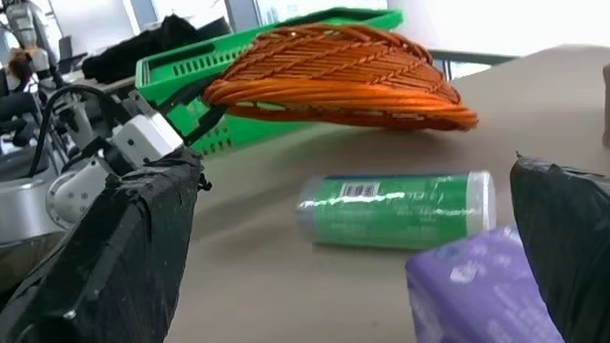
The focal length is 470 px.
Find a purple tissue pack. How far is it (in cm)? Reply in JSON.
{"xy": [488, 335], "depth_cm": 17.7}
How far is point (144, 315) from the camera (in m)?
0.070
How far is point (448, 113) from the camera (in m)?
0.422
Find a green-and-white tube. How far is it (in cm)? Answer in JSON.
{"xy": [380, 212], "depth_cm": 32.7}
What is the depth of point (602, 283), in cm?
6.9
